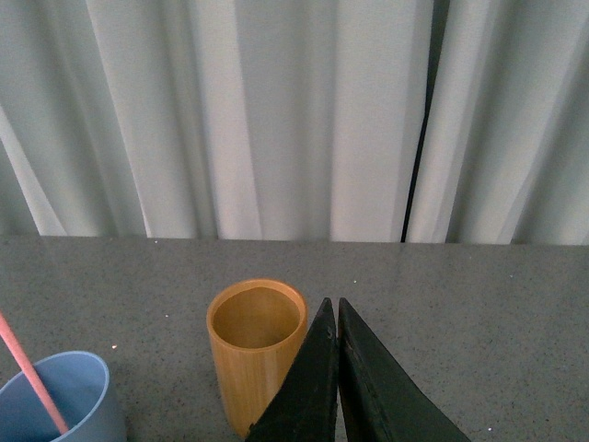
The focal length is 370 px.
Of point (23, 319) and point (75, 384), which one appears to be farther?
point (23, 319)

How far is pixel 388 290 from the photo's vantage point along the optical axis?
0.510 m

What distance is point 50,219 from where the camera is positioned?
616 mm

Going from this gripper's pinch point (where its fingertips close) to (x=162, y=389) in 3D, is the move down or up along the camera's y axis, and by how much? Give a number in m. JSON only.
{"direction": "down", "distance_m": 0.149}

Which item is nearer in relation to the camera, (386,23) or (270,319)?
(270,319)

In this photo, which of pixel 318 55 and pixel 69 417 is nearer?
pixel 69 417

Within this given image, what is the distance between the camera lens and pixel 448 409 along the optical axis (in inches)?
14.08

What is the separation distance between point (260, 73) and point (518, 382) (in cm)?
46.7

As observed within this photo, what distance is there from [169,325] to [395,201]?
372 mm

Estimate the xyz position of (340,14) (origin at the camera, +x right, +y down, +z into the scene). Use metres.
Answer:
(0.055, -0.259, 0.445)

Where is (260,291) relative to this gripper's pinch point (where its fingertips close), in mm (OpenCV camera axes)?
(-38, 36, 225)

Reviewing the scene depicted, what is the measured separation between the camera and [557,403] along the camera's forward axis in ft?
1.187

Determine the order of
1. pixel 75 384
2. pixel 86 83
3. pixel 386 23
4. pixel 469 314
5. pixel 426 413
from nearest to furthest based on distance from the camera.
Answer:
pixel 426 413 < pixel 75 384 < pixel 386 23 < pixel 469 314 < pixel 86 83

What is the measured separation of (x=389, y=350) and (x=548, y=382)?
0.540 feet

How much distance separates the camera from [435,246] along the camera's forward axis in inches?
23.66

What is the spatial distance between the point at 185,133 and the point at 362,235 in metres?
0.325

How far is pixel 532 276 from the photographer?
1.753 ft

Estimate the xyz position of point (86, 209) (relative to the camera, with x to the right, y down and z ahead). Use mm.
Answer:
(-353, -28, 618)

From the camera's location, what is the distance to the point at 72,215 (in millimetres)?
613

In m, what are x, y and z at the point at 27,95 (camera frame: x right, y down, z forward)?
(-0.370, -0.180, 0.501)

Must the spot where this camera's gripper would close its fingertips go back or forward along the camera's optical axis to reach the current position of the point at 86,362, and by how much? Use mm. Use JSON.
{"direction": "forward", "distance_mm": 188}

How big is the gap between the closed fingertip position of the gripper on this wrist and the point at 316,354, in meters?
0.025

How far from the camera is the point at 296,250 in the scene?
59.6 cm

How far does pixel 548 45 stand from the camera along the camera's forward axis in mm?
448

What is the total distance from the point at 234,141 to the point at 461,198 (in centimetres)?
38.0

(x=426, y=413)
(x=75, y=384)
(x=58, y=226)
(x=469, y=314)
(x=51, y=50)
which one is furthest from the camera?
(x=58, y=226)

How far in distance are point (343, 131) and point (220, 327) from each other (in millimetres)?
332
